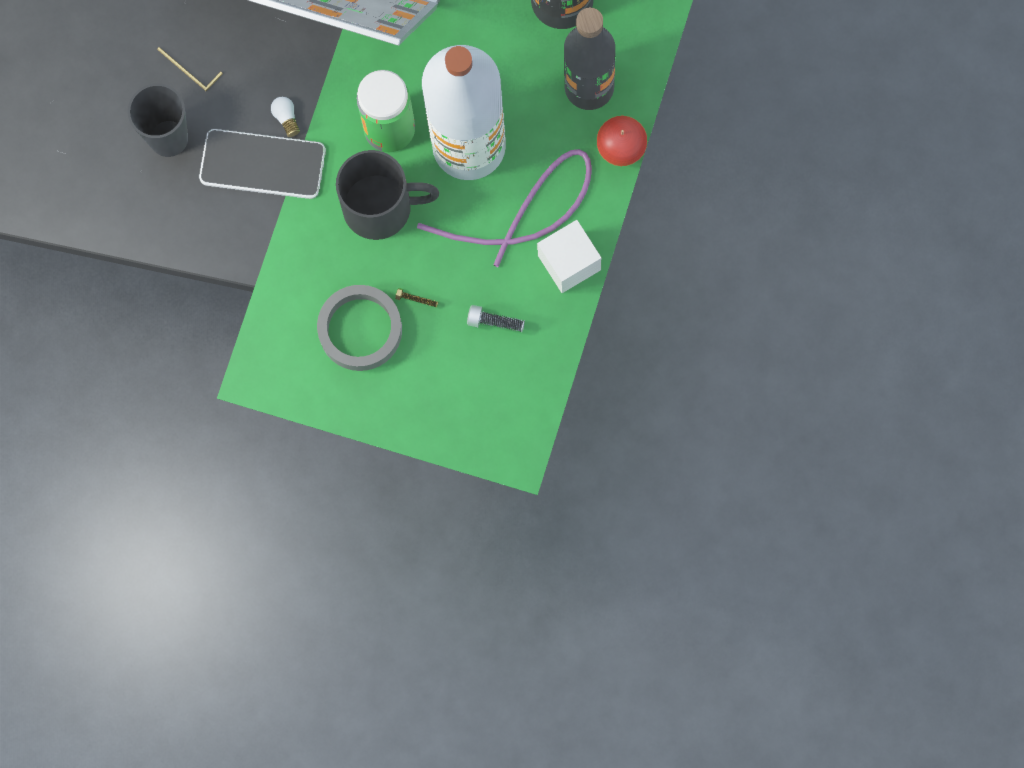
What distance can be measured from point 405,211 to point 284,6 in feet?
0.925

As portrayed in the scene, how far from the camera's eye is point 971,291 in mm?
4104

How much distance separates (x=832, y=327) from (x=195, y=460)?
35.80 inches

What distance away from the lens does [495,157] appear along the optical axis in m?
3.460

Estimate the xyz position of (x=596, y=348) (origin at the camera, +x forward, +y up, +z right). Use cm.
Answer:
(409.8, 5.0, 11.8)

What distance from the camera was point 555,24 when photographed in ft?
11.565

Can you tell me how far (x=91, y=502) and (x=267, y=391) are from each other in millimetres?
704

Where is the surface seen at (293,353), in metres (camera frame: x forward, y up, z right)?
(3.456, 0.036, -0.258)

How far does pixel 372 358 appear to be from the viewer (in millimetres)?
3428

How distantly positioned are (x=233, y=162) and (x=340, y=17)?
24.6 centimetres

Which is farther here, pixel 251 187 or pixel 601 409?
pixel 601 409

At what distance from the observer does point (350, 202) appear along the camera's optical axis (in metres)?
3.492

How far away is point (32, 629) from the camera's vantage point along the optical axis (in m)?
4.028

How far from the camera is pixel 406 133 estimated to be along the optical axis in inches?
136.40

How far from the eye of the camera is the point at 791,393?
4.077 metres

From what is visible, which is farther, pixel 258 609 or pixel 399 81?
pixel 258 609

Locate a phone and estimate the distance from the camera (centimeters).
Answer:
[262, 163], 350.1 centimeters
